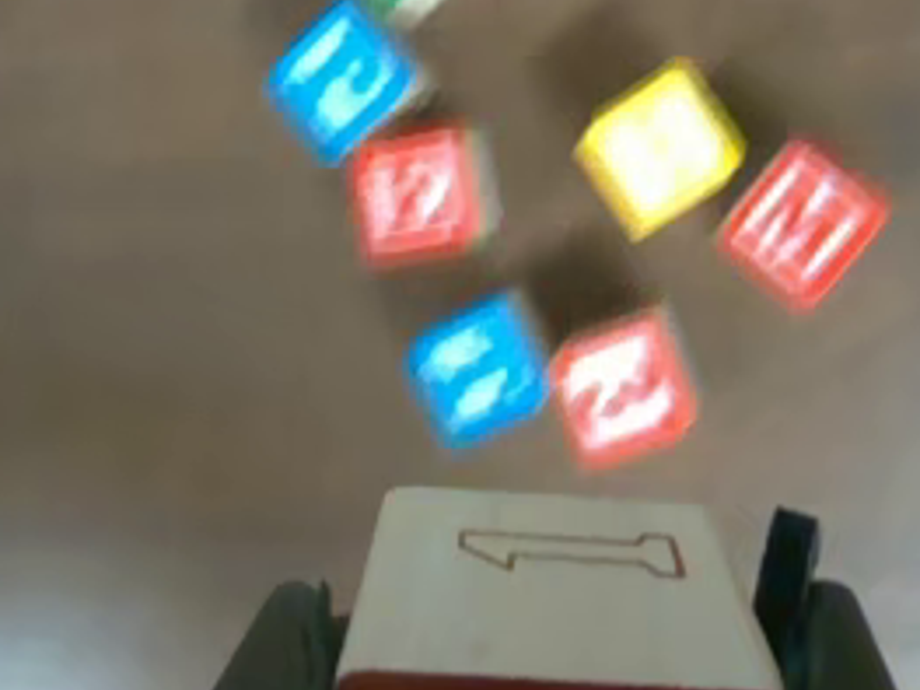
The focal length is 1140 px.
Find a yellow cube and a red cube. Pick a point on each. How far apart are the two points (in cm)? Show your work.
Yellow cube: pixel (659, 148), depth ≈ 29.5 cm
Red cube: pixel (806, 218), depth ≈ 28.9 cm
Difference in the image plane ≈ 4.1 cm
Depth difference = 29.5 - 28.9 = 0.6 cm
Total distance = √(difference in the image plane² + depth difference²) = √(4.1² + 0.6²) = 4.1 cm
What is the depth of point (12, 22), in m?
0.361
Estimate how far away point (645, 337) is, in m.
0.300
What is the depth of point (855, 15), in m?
0.313
